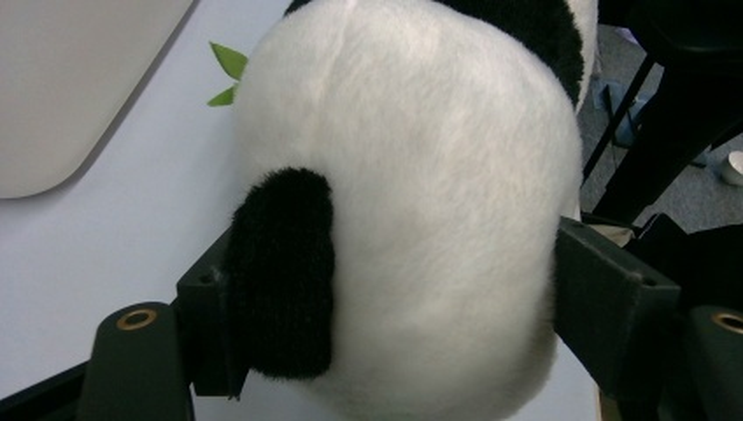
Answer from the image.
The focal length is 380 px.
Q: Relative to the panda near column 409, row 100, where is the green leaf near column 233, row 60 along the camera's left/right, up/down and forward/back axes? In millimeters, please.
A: left by 99, up by 82, forward by 189
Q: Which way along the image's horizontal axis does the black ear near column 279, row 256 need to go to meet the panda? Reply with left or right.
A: right
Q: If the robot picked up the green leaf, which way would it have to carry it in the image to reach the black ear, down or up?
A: down
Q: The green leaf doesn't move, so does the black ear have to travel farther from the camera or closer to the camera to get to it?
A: farther
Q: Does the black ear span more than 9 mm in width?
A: Yep
